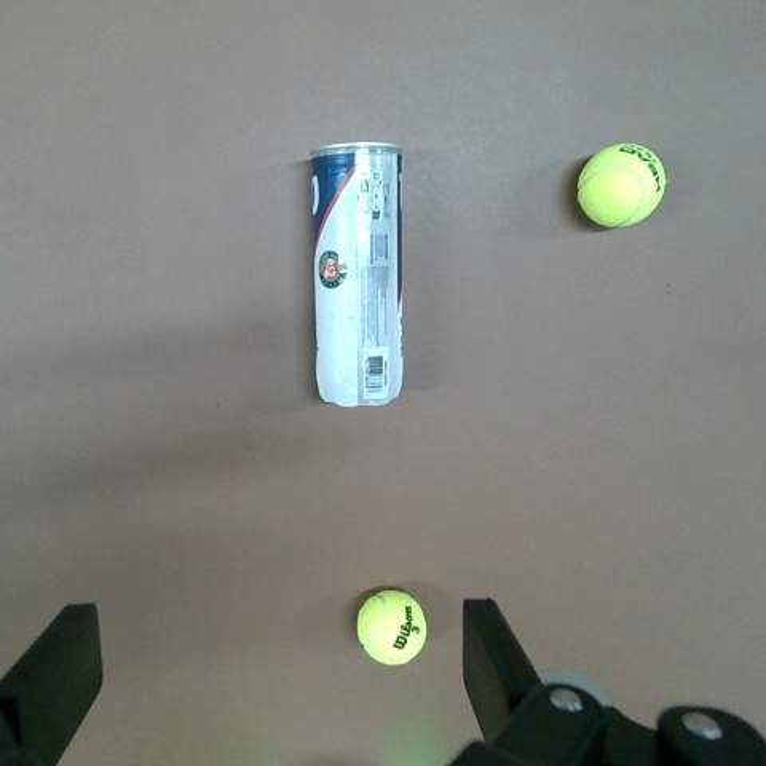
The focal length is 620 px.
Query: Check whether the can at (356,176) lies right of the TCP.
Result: yes
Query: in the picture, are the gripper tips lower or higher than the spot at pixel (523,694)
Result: higher
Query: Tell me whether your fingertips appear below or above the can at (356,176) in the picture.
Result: below
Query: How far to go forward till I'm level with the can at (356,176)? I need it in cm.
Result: ~33 centimeters
